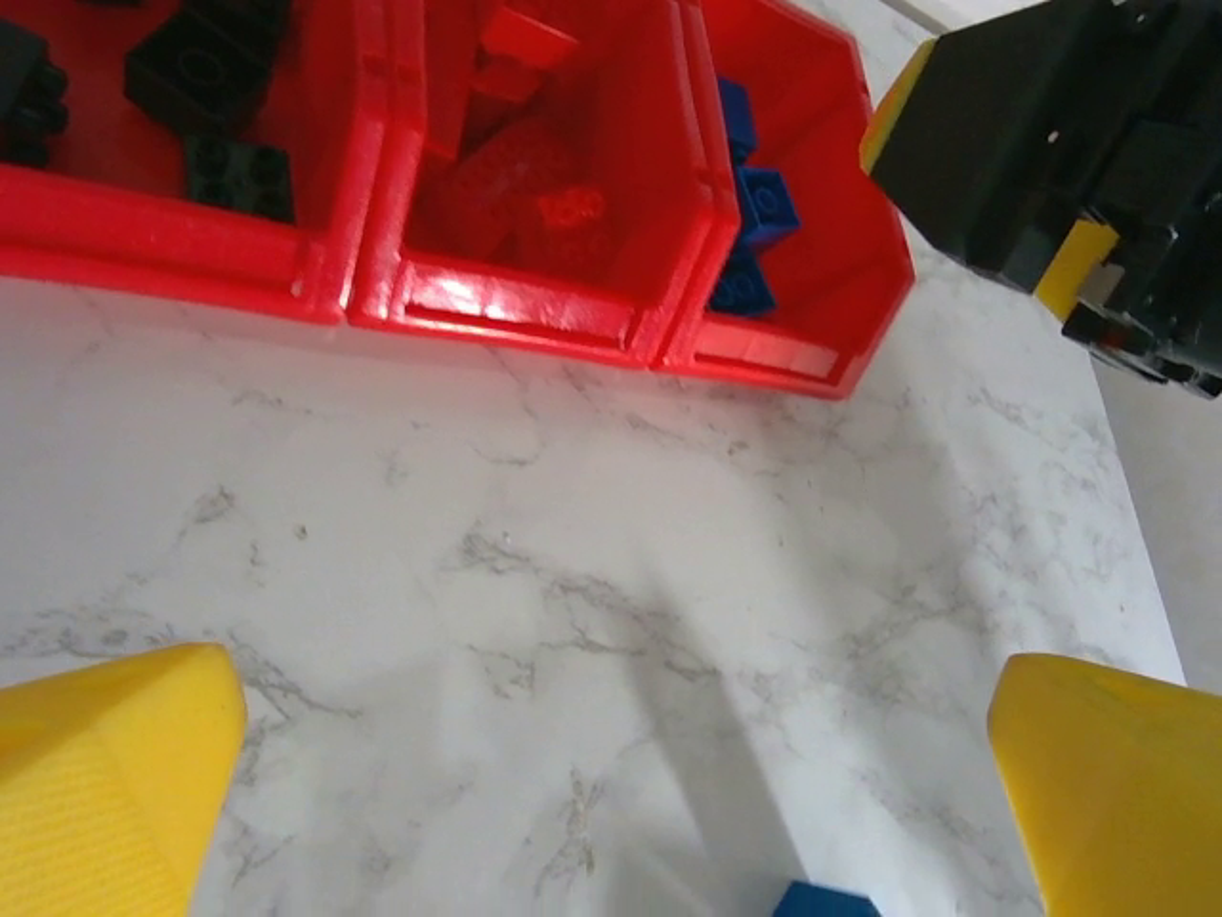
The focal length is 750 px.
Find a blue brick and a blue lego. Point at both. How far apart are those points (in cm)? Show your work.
Blue brick: at (739, 295), depth ≈ 35.4 cm
Blue lego: at (770, 214), depth ≈ 35.6 cm
Offset across the image ≈ 4.2 cm
Depth offset = 35.6 − 35.4 = 0.2 cm
Distance = √(offset across the image² + depth offset²) = √(4.2² + 0.2²) = 4.2 cm
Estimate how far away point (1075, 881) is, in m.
0.079
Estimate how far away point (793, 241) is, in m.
0.390
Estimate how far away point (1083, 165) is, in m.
0.165
